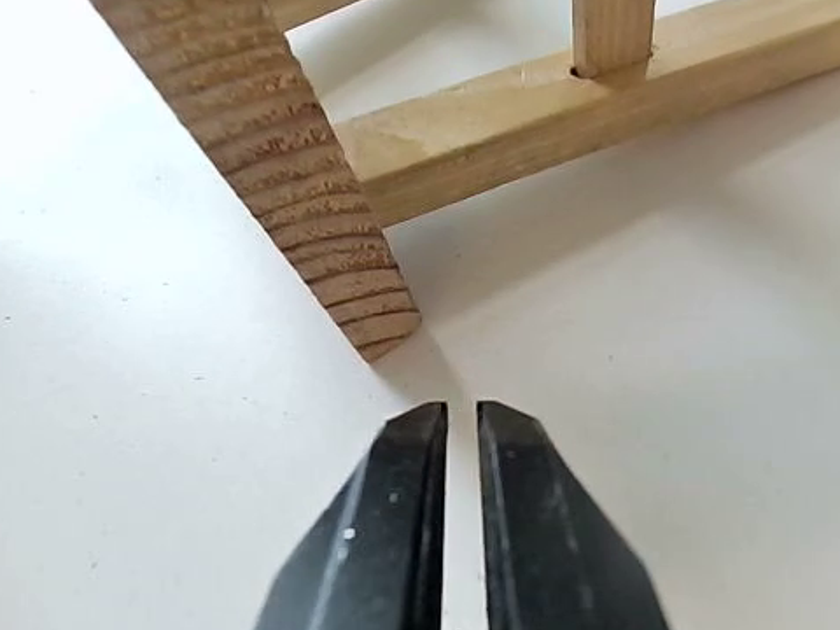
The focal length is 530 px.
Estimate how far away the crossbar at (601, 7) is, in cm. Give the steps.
Real span ~ 2.6 cm
Opposite edges: (573, 7), (655, 7)
Span in pixels = 655 - 573 = 82 px
Distance = focal length * real span / span in pixels = 530 * 2.6 / 82 = 16.8 cm
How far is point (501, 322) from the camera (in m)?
0.17
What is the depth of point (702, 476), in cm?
13.4
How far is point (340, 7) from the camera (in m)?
0.24
